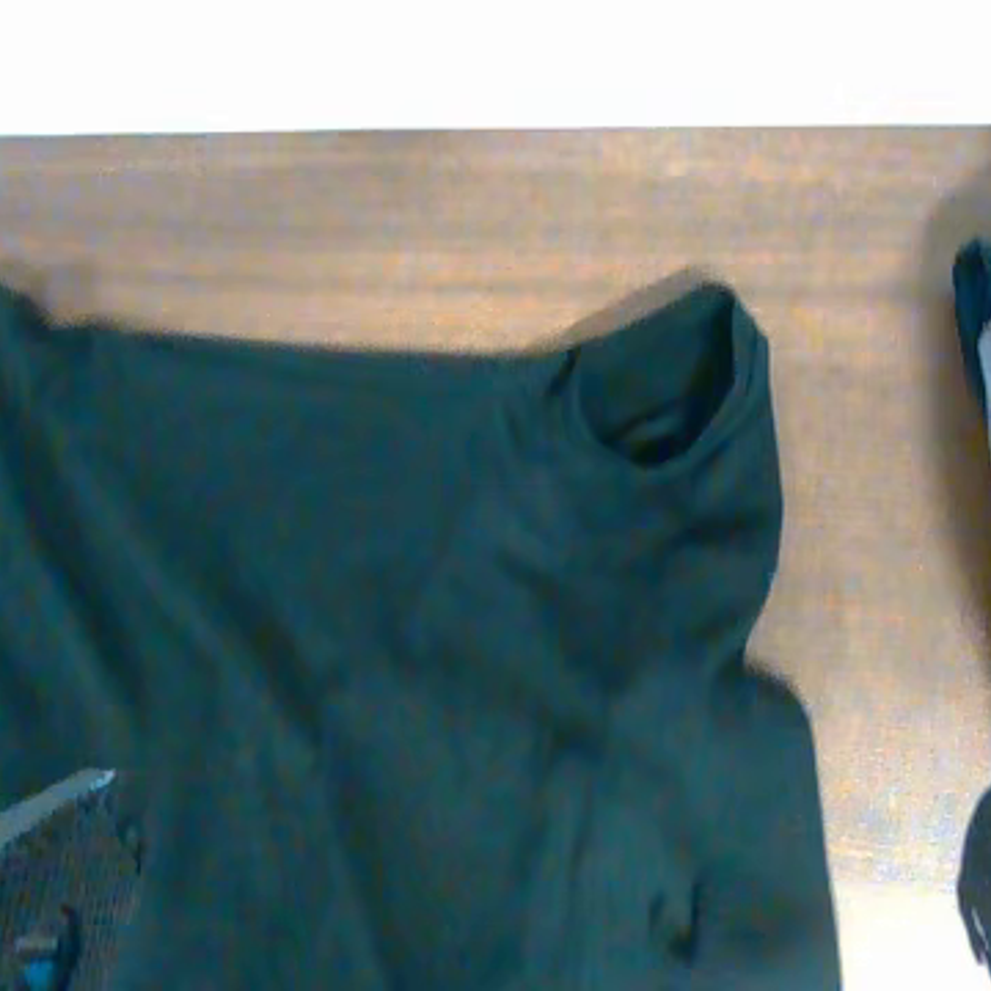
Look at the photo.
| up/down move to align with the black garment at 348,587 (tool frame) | down: 18.9 cm |
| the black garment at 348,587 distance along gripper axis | 36.8 cm |
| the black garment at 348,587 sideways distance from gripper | left: 11.8 cm |
